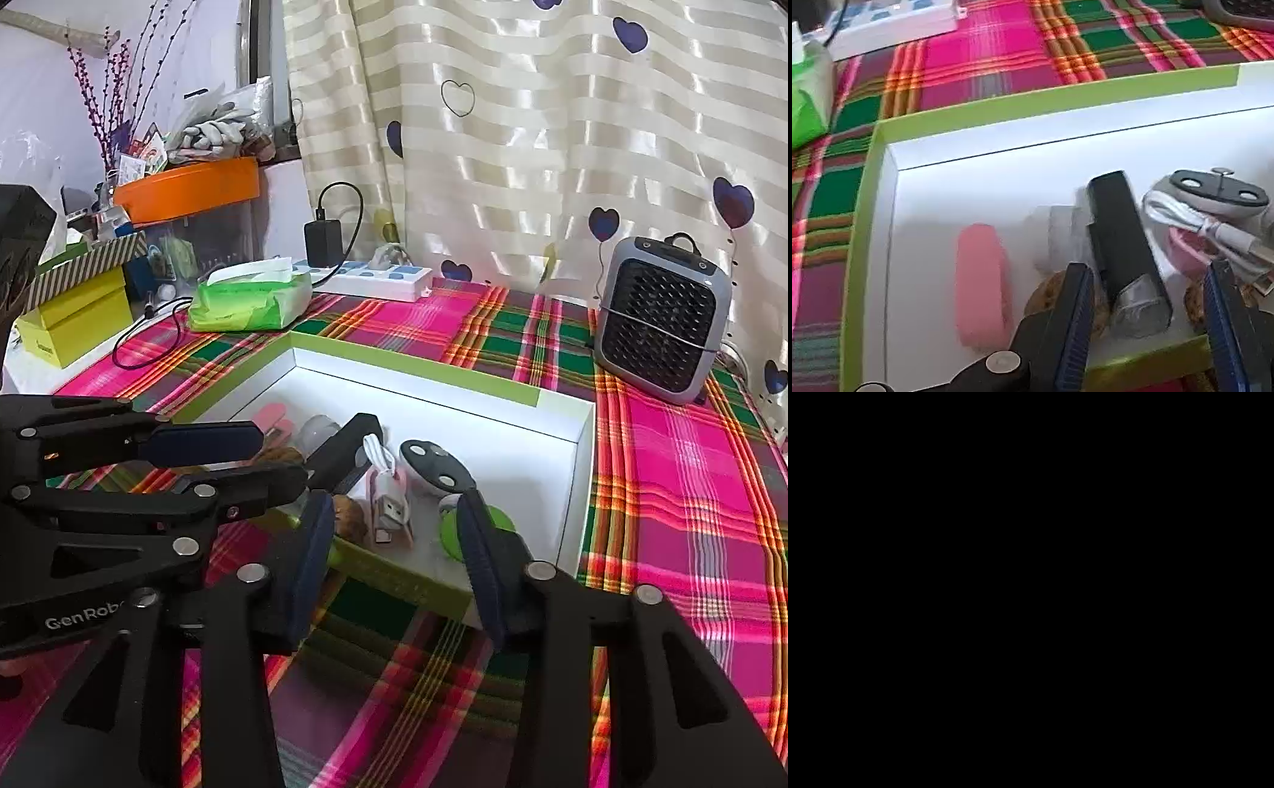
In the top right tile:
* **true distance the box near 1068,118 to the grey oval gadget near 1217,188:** 0.09 m.
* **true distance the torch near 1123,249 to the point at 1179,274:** 0.03 m.
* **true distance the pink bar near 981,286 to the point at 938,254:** 0.05 m.
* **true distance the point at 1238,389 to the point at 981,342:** 0.11 m.
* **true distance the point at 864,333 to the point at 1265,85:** 0.25 m.
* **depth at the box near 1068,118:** 0.24 m.
